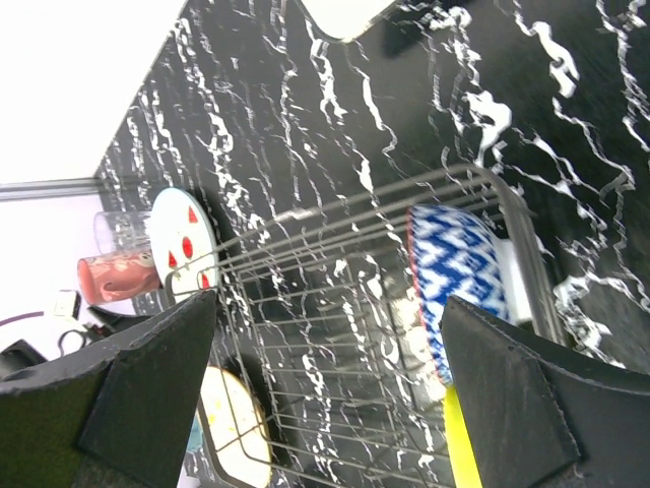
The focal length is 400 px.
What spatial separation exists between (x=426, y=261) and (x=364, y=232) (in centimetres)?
19.0

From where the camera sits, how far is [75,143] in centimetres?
77.4

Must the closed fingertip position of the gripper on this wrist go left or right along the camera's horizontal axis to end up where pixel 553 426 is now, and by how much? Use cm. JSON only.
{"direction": "right", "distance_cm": 4.4}

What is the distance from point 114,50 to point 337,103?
0.406 m

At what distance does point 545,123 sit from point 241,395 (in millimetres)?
535

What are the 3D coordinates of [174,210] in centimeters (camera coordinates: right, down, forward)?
(-25.3, -6.1, 64.9)

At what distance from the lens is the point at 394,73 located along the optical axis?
0.342 meters

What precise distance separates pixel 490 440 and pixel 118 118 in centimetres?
83.2

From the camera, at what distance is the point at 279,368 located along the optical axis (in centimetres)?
53.7

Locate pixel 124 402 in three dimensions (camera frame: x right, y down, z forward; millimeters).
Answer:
(-44, 33, 85)

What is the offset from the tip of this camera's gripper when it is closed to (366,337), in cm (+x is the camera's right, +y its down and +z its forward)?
(4.1, 7.4, 27.0)

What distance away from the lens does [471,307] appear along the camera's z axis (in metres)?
0.123

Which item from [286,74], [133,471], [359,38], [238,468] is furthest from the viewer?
[238,468]

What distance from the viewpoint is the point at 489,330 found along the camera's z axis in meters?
0.103

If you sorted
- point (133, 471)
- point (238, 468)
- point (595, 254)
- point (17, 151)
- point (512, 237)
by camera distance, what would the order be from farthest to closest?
point (17, 151)
point (238, 468)
point (595, 254)
point (512, 237)
point (133, 471)

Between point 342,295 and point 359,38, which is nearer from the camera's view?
point 359,38

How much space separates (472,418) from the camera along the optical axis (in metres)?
0.116

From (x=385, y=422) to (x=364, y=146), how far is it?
0.287 meters

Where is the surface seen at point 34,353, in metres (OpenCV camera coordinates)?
(-0.395, 0.140, 0.527)

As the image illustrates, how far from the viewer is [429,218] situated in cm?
22.7

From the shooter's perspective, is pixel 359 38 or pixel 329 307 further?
pixel 329 307

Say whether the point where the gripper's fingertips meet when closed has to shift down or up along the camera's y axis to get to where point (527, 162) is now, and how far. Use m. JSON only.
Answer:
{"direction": "up", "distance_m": 0.081}

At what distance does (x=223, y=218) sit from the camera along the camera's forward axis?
566mm

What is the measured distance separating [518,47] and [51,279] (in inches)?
35.99

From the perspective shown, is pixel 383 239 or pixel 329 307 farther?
pixel 329 307

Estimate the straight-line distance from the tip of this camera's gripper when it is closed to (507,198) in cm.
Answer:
10.4

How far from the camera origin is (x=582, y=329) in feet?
0.909
